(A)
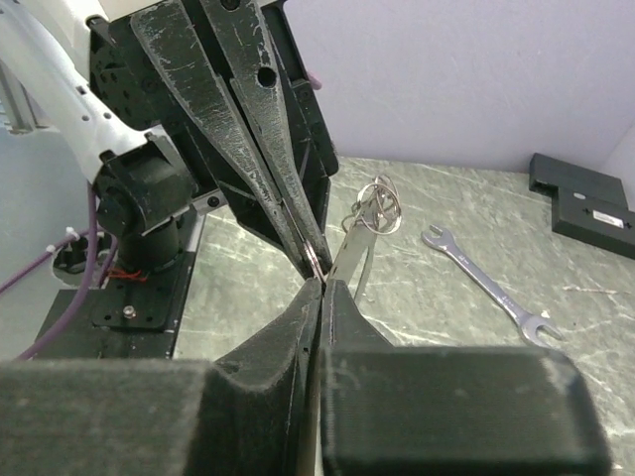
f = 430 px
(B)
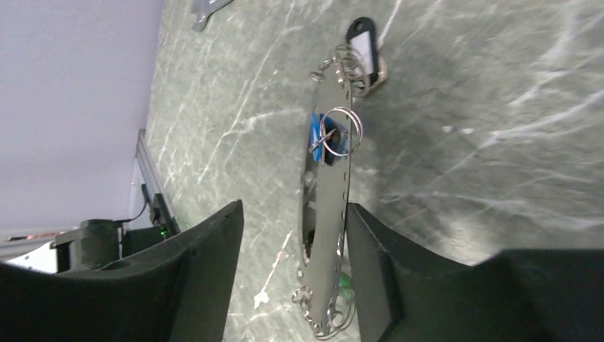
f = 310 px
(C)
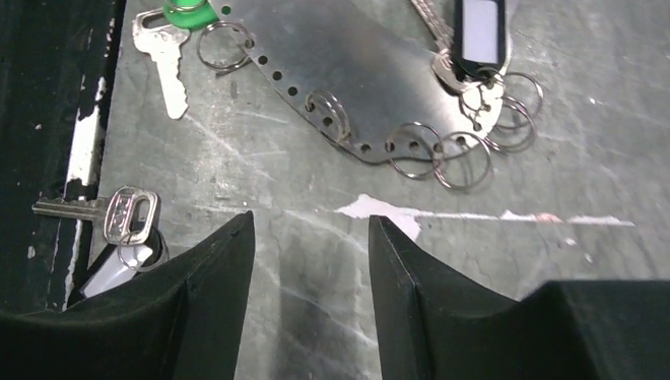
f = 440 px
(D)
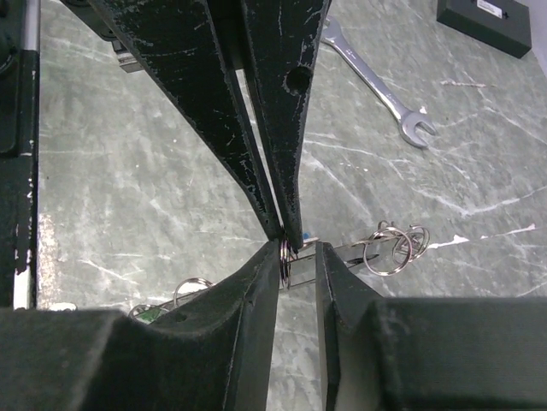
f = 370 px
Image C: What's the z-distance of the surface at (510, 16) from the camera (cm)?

18.6

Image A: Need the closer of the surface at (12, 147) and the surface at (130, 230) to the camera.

surface at (130, 230)

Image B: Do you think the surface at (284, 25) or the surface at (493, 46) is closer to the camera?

surface at (493, 46)

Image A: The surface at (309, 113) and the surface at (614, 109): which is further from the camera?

surface at (614, 109)

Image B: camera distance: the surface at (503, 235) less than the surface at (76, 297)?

no

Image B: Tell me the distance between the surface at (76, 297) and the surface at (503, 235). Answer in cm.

16.3

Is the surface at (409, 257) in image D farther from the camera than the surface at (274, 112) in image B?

yes

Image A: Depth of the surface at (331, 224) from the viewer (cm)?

60.5

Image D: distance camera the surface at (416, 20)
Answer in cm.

53.9

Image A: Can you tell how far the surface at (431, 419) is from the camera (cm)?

3.1

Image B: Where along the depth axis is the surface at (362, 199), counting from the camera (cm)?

21.1

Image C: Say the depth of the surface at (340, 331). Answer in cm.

17.3

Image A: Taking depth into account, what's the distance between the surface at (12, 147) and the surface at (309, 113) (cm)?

62.0

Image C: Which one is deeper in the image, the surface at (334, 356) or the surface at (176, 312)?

surface at (334, 356)

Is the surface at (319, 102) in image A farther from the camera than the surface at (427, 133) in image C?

yes

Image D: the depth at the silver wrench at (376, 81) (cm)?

47.1

